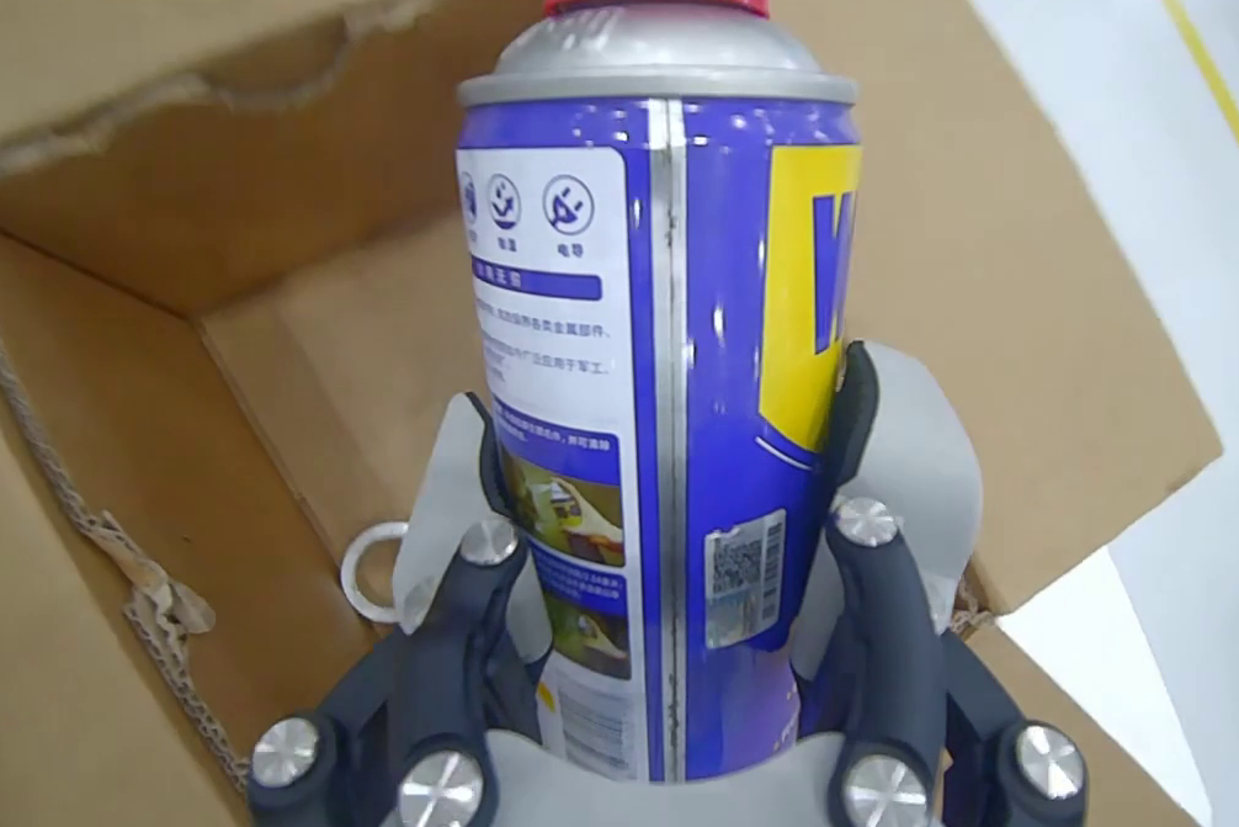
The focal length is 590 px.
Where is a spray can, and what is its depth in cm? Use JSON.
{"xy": [661, 160], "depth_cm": 7.1}
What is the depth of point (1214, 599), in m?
1.25
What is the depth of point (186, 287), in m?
0.27
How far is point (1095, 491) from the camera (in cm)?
21.7
